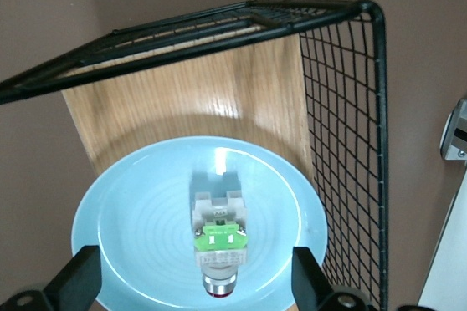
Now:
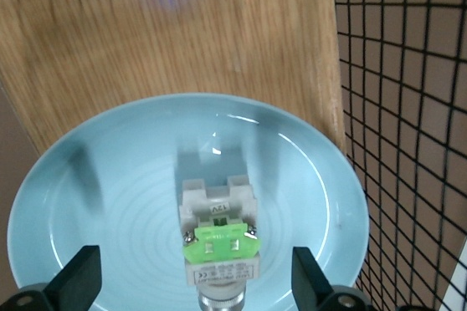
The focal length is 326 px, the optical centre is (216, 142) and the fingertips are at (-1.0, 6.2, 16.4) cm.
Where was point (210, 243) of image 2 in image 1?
[213, 237]
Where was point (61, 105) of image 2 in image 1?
[114, 138]
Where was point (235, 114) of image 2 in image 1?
[234, 148]
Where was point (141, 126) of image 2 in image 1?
[168, 155]
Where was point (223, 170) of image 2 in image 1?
[223, 186]
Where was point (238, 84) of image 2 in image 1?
[236, 127]
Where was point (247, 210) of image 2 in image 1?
[239, 215]
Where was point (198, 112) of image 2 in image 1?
[208, 146]
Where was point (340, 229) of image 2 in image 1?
[308, 233]
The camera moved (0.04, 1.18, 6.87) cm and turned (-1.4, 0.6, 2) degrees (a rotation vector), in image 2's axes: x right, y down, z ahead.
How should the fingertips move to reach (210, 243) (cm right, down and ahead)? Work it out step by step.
In image 1: (213, 237)
Lens distortion: small
Corrected for the turn = (213, 237) rotated by (1.4, -0.6, -2) degrees = (213, 229)
Parallax in y = 229 − 243 = -14 px
Pixels from centre = 229 − 142 = 87 px
Depth = (focal length × move down − pixels from centre × move ahead) / parallax = (326 × 1.18 − 87 × 6.87) / (-14) = (384.68 − 597.69) / (-14) = -213.01 / (-14) = 15.2 cm
Right of the camera = (x − centre x) × depth / focal length = (210 − 216) × 15.2 / 326 = -0.3 cm
Down from the camera = (y − centre y) × depth / focal length = (243 − 142) × 15.2 / 326 = 4.7 cm
From the fingertips = (right, down, depth) − fingertips = (-0.3, 4.7, 15.2) − (-1.0, 6.2, 16.4) = (0.7, -1.5, -1.2) cm
If I closed now, would that point be between the fingertips? maybe
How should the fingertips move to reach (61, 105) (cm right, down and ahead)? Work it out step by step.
In image 1: (114, 138)
Lens distortion: small
Corrected for the turn = (114, 138) rotated by (1.4, -0.6, -2) degrees = (110, 134)
Parallax in x = 110 − 61 = 49 px
Pixels from centre = 110 − 216 = -106 px
Depth = (focal length × move right − pixels from centre × move ahead) / parallax = (326 × 0.04 − (-106) × 6.87) / 49 = (13.04 − (-728.22)) / 49 = 741.26 / 49 = 15.1 cm
Right of the camera = (x − centre x) × depth / focal length = (61 − 216) × 15.1 / 326 = -7.2 cm
Down from the camera = (y − centre y) × depth / focal length = (105 − 142) × 15.1 / 326 = -1.7 cm
From the fingertips = (right, down, depth) − fingertips = (-7.2, -1.7, 15.1) − (-1.0, 6.2, 16.4) = (-6.2, -7.9, -1.3) cm
If I closed now, would that point be between the fingertips? no
